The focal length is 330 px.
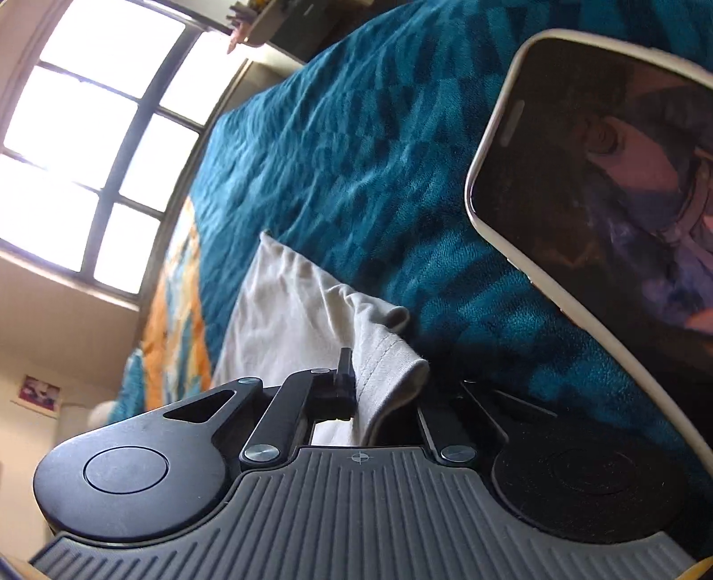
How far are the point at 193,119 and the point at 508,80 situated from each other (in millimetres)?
2393

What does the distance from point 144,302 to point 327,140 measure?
7.937 feet

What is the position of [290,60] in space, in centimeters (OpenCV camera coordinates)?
(-42.0, -127.1, 156.8)

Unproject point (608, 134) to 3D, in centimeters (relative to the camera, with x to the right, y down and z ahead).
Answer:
(7.4, -4.5, 7.3)

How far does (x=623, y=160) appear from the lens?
0.07 meters

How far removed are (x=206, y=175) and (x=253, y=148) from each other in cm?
81.6

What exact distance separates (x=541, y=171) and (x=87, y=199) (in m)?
2.63

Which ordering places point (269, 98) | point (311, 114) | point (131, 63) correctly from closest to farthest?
point (311, 114)
point (269, 98)
point (131, 63)

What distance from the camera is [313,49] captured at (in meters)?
1.73

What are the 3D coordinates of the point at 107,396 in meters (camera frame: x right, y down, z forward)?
(-2.112, 0.941, 2.007)

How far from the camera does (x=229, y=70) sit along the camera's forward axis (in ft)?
6.04

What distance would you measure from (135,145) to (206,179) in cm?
121.8

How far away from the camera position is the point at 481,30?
0.377 ft

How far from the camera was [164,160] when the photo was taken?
190.4 centimetres

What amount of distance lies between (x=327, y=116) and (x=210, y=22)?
2.19m

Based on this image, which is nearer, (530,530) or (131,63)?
(530,530)

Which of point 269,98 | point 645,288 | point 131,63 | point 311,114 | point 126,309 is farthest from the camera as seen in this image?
point 126,309

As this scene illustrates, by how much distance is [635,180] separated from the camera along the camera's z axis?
0.07 metres

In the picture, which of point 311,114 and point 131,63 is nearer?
point 311,114

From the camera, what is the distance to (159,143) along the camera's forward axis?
1837mm

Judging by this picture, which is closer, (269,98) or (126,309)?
(269,98)

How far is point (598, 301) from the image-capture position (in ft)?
0.26

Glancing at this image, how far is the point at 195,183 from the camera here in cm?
141.6
